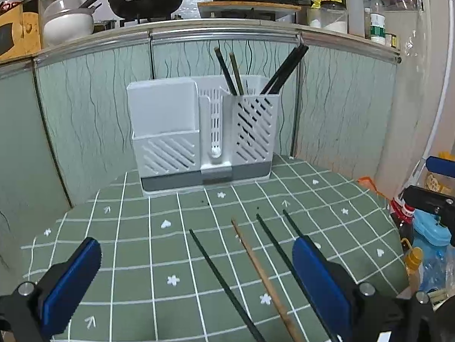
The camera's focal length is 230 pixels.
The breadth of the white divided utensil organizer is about 24 cm.
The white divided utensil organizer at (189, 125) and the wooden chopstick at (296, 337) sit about 32 cm from each other.
